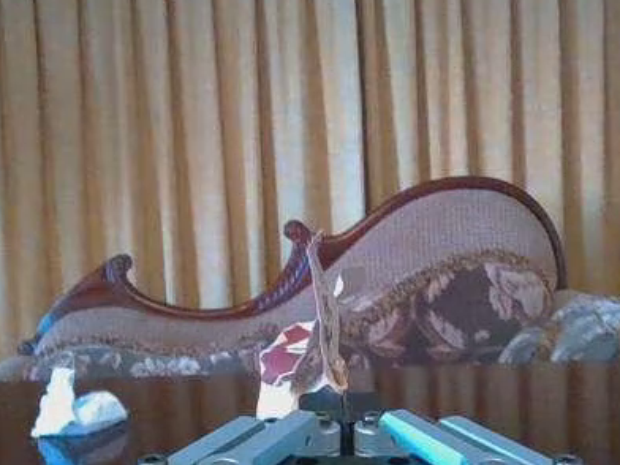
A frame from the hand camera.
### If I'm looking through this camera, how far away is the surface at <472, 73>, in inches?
I'd say 96.2 in.

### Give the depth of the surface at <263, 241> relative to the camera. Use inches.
It's about 96.7 in away.

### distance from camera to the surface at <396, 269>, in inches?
Roughly 71.6 in from the viewpoint.

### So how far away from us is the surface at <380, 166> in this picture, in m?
I'd say 2.446 m.

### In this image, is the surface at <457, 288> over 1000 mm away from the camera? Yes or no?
yes

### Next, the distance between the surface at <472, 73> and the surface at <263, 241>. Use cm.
It's about 104.7 cm.

